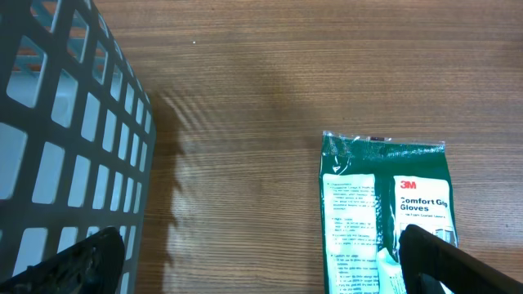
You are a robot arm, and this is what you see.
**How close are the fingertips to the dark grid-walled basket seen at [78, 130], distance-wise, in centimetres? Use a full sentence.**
From the fingertips, the distance to the dark grid-walled basket seen at [78, 130] comes to 11.7 centimetres.

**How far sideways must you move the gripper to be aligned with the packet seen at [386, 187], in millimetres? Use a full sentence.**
To line the gripper up with the packet seen at [386, 187], it needs to move 125 millimetres to the right.

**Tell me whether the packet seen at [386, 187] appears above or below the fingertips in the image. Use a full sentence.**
In the image, the packet seen at [386, 187] is above the fingertips.

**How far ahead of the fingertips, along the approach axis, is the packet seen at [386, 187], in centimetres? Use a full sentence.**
The forward offset of the packet seen at [386, 187] from the gripper's fingertips along the gripper's axis is 15.2 centimetres.

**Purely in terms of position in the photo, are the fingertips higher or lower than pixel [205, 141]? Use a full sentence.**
The fingertips are lower in the photo.

